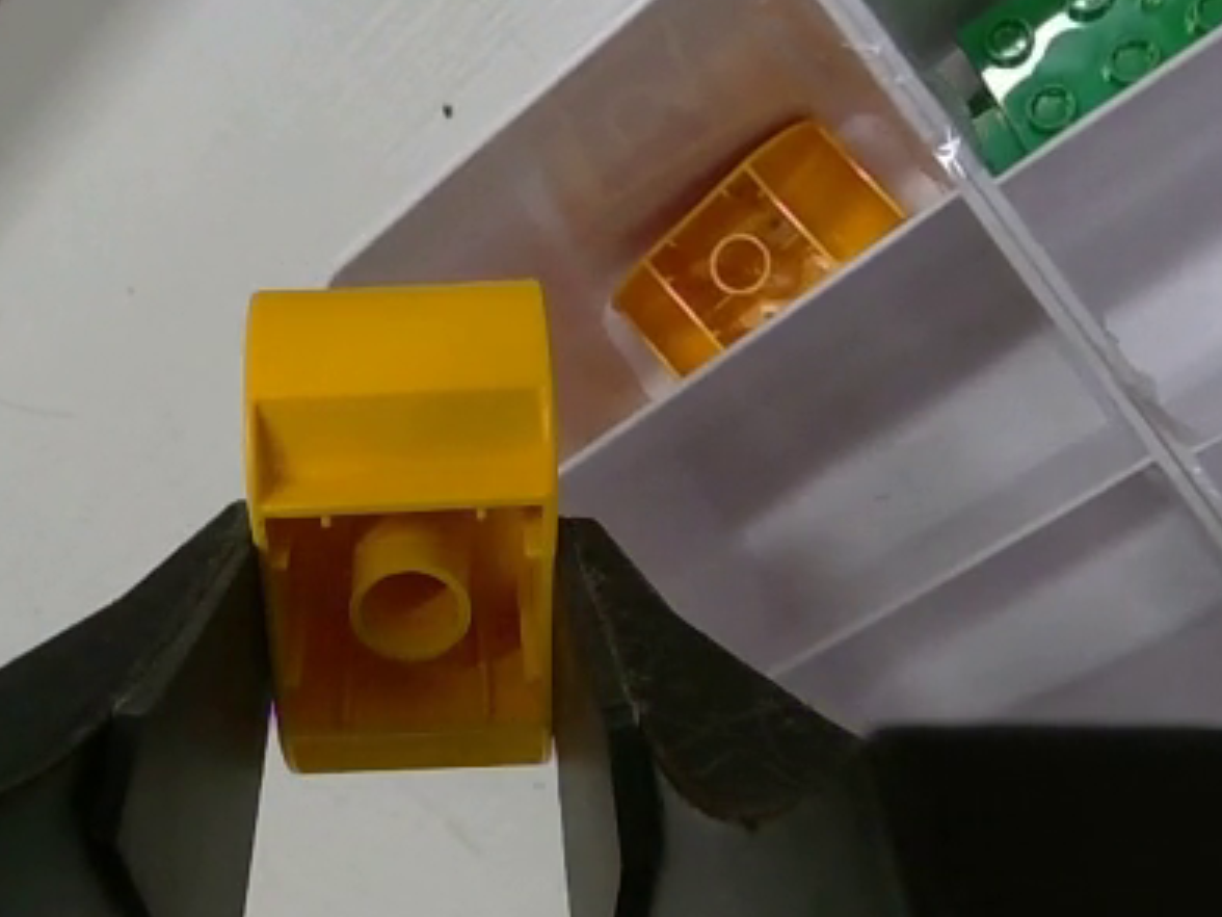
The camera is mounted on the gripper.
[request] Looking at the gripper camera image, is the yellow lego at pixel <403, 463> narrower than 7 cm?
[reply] yep
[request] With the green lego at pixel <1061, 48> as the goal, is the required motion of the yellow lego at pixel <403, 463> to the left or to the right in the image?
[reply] right
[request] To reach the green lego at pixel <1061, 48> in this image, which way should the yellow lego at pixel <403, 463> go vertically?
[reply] up
